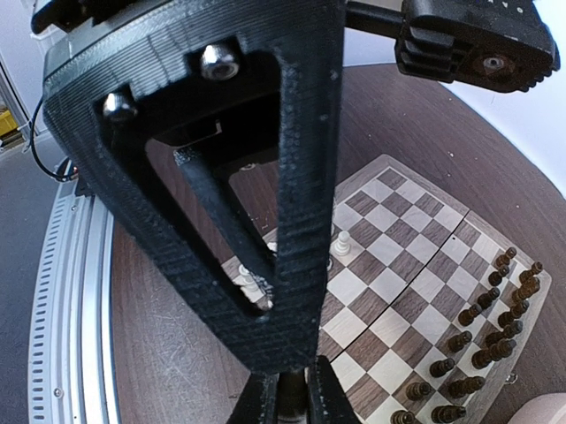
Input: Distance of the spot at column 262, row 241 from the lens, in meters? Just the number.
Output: 0.110
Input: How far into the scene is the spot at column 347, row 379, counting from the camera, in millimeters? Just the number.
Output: 219
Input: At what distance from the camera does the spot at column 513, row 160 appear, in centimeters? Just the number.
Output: 43.2
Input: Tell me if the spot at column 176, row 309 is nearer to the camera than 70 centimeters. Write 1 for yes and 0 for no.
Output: 1
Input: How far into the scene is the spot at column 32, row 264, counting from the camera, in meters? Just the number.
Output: 0.321
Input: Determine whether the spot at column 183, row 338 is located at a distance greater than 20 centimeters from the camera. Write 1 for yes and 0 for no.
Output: 1
